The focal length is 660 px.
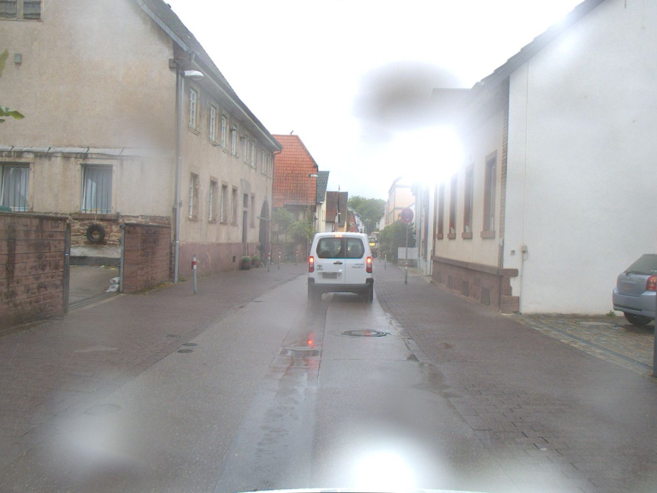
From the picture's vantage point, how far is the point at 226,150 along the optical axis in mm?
28476

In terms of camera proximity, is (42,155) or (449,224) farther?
(449,224)

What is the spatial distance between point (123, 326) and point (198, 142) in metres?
14.2

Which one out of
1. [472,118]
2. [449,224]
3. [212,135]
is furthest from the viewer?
[212,135]

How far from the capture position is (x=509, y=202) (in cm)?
1498

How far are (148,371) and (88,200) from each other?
15.2 metres

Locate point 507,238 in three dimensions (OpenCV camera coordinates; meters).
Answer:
(4.07, -0.18, 15.02)

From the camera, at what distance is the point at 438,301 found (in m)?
18.0

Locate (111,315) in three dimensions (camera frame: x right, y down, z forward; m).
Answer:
(-4.05, 1.22, 12.45)

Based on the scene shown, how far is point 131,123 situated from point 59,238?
430 inches

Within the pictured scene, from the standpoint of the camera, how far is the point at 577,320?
45.1ft

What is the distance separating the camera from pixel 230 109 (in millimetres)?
28570

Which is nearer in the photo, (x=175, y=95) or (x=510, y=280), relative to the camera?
(x=510, y=280)

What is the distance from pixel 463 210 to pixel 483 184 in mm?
2776

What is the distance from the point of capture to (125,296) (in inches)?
644

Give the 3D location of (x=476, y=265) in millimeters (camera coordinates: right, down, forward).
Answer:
(4025, 488, 17929)

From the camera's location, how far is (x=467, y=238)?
783 inches

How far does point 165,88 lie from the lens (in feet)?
69.3

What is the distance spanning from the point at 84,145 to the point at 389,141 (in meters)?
11.4

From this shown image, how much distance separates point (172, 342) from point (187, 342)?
0.80 ft

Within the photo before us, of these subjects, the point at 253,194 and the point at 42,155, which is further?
the point at 253,194

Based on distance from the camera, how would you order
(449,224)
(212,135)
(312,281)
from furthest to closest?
(212,135)
(449,224)
(312,281)

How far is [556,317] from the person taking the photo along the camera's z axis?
14293 mm
